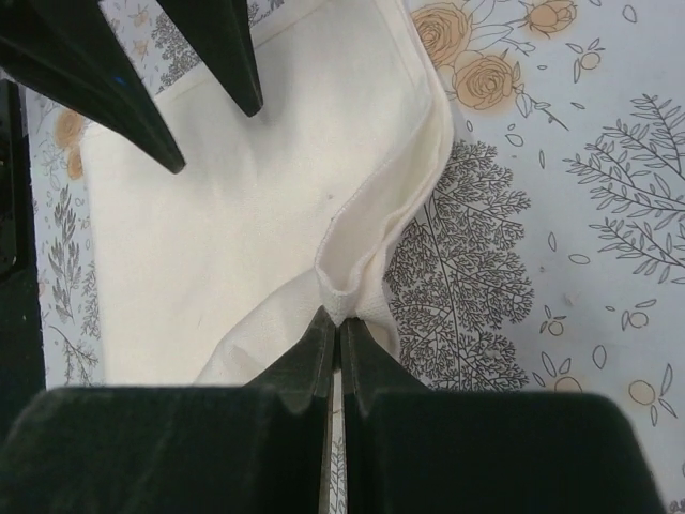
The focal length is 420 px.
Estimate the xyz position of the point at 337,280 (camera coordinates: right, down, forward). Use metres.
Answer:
(-0.002, 0.006, 0.137)

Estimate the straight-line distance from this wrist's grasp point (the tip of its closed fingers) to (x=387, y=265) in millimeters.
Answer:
60

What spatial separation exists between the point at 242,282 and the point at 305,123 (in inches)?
3.79

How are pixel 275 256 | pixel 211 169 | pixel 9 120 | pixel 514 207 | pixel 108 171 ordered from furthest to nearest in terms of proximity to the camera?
pixel 9 120 > pixel 108 171 > pixel 211 169 > pixel 275 256 > pixel 514 207

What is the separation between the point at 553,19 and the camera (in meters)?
0.189

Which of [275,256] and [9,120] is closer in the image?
[275,256]

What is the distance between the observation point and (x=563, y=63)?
18.4cm

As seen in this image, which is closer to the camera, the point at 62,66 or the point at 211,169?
the point at 62,66

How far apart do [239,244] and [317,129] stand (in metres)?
0.079

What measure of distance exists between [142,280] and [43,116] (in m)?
0.215

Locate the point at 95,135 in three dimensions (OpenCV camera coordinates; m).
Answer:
(-0.179, -0.091, 0.301)

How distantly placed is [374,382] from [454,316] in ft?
0.373

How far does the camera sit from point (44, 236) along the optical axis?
336 mm

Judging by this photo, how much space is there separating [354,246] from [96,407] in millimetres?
116

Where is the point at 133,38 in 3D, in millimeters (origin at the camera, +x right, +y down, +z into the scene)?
(-165, -176, 328)

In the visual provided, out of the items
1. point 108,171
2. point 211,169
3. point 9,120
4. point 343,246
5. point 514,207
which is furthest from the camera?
point 9,120

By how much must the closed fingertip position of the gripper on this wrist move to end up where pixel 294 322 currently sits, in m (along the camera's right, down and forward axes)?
(-0.019, 0.007, 0.029)

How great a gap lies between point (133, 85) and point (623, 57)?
0.200m

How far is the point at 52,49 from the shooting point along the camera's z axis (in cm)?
15.7

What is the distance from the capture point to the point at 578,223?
0.171 metres

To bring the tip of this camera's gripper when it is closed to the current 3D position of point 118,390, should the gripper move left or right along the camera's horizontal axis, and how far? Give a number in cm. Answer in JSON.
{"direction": "left", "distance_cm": 1.7}

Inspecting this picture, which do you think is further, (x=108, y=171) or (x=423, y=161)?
(x=108, y=171)

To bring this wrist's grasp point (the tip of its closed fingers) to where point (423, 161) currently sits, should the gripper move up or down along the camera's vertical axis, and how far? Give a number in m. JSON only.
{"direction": "up", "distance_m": 0.063}

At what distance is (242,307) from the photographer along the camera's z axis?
23.5 cm

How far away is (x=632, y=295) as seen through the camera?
0.159m

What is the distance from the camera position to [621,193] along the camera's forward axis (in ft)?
0.545

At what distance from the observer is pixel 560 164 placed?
17.8 centimetres
